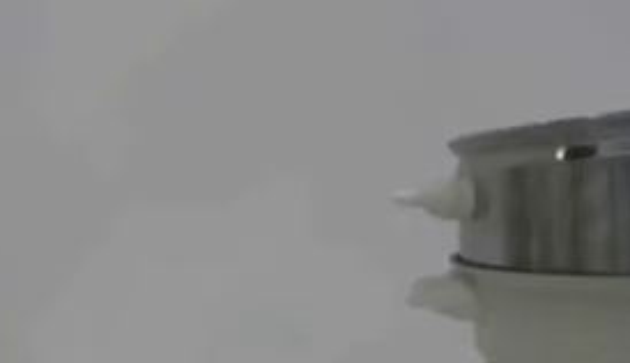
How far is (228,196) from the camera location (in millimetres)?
733

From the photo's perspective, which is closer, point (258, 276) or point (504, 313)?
point (504, 313)

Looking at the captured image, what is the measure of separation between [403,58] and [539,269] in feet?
1.291

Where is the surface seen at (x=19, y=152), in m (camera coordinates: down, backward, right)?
(-0.028, -0.727, -0.291)

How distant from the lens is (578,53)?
743 millimetres

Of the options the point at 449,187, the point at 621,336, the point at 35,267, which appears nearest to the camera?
the point at 621,336

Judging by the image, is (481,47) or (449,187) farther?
(481,47)

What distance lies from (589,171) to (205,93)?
447 mm

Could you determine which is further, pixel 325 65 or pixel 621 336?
pixel 325 65

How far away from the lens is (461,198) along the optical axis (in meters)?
0.431

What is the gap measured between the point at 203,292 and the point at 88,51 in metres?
0.259

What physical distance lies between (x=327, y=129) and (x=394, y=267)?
14.7 cm

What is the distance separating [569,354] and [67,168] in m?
0.520

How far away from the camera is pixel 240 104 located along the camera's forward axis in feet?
2.407

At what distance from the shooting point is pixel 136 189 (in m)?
0.730

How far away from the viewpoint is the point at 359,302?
73.5 centimetres

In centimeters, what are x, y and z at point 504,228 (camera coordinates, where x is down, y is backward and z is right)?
(2.5, -40.1, 9.7)

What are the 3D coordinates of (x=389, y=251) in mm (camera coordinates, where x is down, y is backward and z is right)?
(69, -737, 71)

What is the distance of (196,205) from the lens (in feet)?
2.400

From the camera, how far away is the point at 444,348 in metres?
0.736

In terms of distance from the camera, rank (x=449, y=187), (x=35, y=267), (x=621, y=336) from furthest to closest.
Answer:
(x=35, y=267) > (x=449, y=187) > (x=621, y=336)

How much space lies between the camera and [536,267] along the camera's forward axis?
15.00 inches

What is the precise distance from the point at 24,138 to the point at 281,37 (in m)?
0.269
